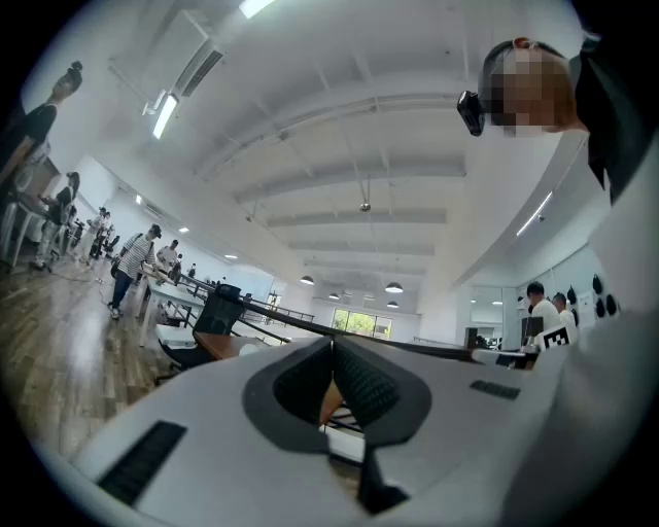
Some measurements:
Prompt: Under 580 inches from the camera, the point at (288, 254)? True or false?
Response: True.

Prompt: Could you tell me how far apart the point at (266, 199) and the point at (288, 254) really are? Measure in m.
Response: 2.752 metres.

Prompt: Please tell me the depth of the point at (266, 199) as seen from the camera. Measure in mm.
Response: 3930 millimetres.

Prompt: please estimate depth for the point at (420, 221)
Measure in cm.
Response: 335.3 centimetres.

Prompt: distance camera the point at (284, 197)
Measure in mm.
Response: 3760 millimetres.

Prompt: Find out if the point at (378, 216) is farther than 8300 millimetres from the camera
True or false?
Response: False.

